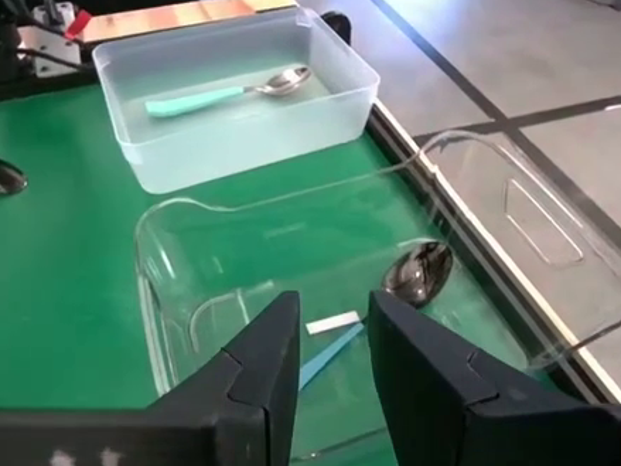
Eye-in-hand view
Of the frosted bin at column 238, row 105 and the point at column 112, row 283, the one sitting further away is the frosted bin at column 238, row 105.
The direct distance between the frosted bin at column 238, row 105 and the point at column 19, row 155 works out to 0.24 meters.
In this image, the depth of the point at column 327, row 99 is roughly 0.43 meters.
